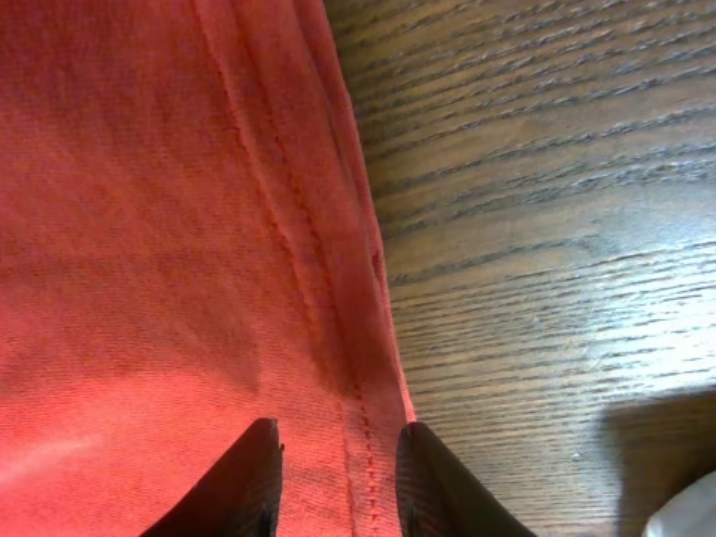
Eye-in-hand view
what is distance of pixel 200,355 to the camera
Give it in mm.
109
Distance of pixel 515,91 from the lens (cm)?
8.3
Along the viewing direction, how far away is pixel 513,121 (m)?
0.084
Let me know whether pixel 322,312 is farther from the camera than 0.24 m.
no
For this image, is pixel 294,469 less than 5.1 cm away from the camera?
no
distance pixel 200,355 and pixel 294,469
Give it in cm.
3.8
